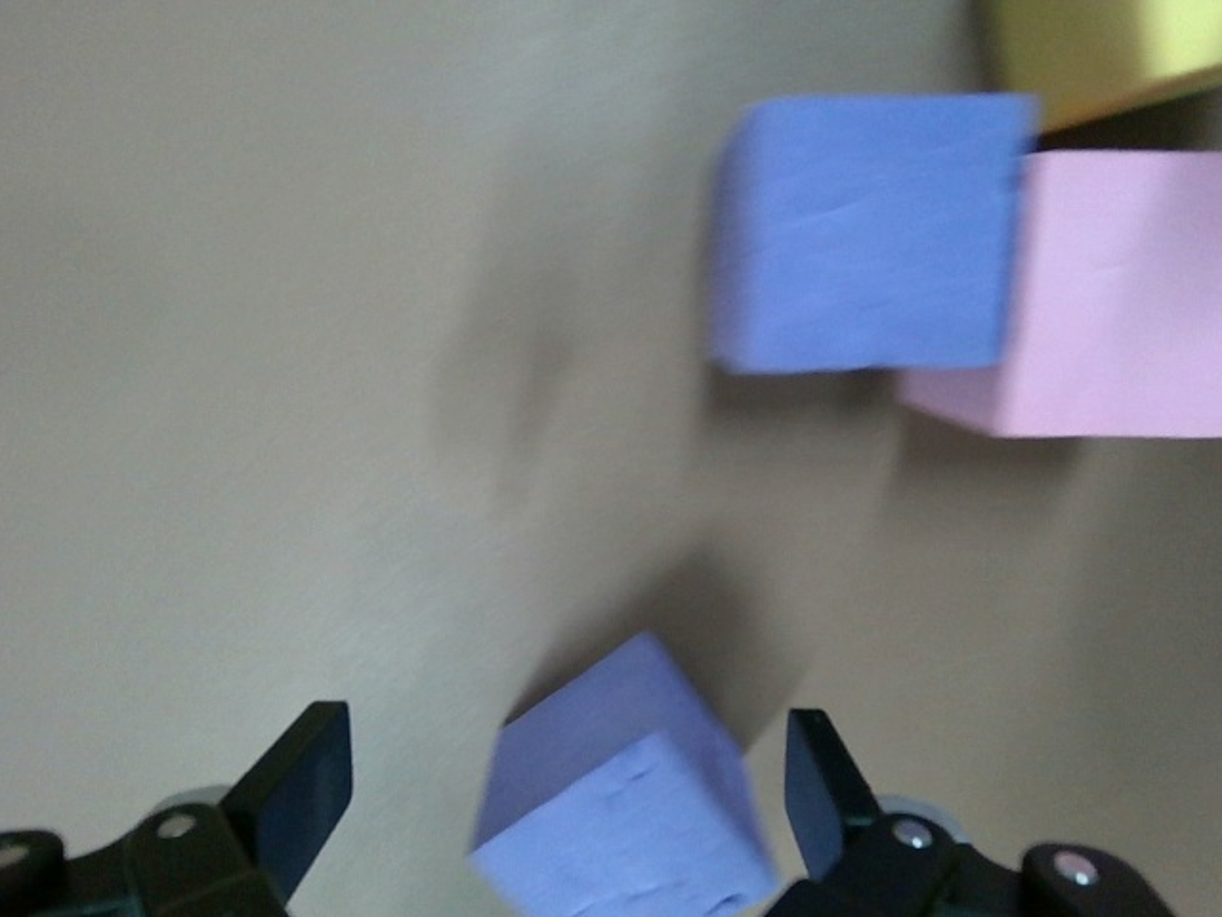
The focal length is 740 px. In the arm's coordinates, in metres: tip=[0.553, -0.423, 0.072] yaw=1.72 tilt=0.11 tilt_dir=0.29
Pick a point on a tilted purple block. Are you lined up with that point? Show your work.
Tilted purple block: at (619, 793)
Going straight down, the gripper lands at: (581, 610)
Gap right in the image ≈ 0.011 m
Gap up in the image ≈ -0.026 m
Image right, in the arm's axes = (cos(yaw), sin(yaw)) = (cos(1.72), sin(1.72)) = (-0.149, 0.989)
Image up, in the arm's axes = (-sin(yaw), cos(yaw)) = (-0.989, -0.149)
Move = gap right · image right + gap up · image up = 0.011 · (-0.149, 0.989) + (-0.026) · (-0.989, -0.149) = (0.024, 0.015) m
Target = tip + move = (0.553, -0.423) + (0.024, 0.015) = (0.577, -0.408) m
Distance to move = √(0.024² + 0.015²) = 0.028 m
Lined up (within 0.02 m)? 0.028 ≥ 0.02, so no
